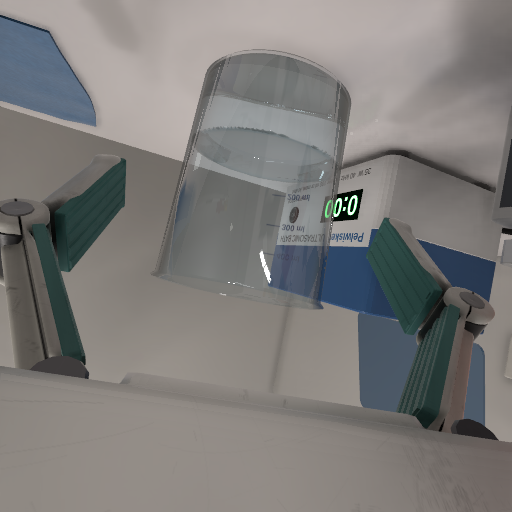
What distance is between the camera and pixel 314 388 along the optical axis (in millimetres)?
913

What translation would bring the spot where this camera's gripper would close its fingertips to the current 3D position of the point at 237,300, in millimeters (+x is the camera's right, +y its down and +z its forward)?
(-55, 151, 886)

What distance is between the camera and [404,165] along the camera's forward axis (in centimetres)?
22.8

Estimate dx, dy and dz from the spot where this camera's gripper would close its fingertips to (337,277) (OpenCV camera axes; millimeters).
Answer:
(59, 34, 82)

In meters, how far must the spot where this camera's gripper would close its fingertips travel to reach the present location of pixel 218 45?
0.078

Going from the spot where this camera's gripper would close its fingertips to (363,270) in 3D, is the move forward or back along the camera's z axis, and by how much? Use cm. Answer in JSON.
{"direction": "forward", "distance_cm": 5.8}

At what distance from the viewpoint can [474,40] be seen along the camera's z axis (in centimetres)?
12.6

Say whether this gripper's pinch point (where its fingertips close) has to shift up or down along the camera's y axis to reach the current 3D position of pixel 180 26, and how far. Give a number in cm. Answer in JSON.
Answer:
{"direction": "up", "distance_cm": 7.9}

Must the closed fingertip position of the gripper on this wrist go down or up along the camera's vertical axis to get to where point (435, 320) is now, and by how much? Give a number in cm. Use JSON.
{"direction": "down", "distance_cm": 4.3}

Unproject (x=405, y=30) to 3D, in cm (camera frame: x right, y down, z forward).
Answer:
(5.4, -8.1, 12.8)

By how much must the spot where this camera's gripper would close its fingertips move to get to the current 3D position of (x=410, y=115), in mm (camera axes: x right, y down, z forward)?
(81, -54, 14)

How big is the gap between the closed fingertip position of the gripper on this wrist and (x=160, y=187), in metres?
0.849

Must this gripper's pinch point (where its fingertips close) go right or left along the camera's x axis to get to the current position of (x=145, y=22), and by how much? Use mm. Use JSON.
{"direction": "left", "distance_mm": 47}

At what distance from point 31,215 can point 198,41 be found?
10.7 centimetres

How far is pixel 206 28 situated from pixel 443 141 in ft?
0.476

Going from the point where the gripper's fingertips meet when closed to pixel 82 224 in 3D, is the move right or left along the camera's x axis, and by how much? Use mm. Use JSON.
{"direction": "left", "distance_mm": 62}

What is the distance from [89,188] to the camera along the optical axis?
0.132 metres

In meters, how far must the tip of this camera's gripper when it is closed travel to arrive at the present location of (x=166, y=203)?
0.844

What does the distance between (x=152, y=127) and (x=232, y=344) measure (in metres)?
0.855

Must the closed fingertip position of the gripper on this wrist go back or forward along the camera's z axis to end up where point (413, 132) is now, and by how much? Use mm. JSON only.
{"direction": "forward", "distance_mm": 32}
